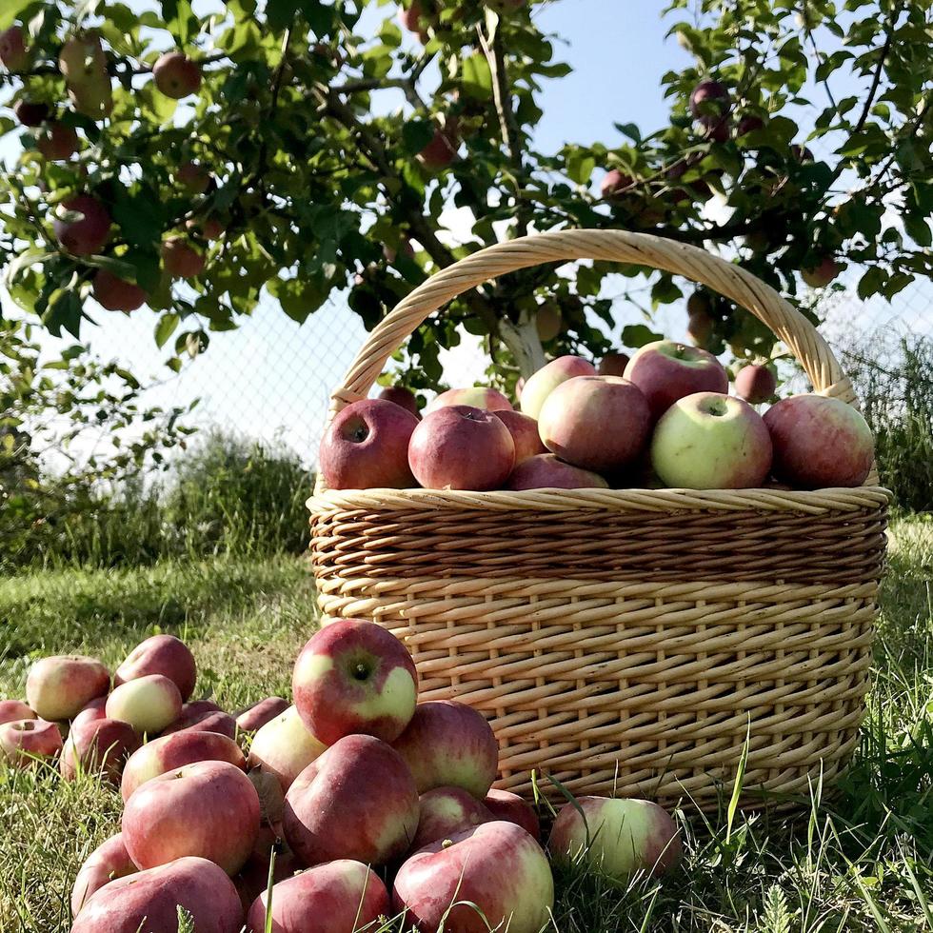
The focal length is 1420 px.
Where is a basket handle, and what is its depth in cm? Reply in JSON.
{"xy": [593, 249], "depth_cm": 100.4}
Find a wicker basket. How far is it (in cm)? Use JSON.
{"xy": [623, 588], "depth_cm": 89.1}
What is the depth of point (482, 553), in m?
0.902
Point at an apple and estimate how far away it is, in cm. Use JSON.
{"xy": [352, 804], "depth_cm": 76.8}
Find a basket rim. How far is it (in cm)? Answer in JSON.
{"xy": [605, 500], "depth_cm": 87.3}
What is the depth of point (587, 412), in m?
0.954
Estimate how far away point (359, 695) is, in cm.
82.6
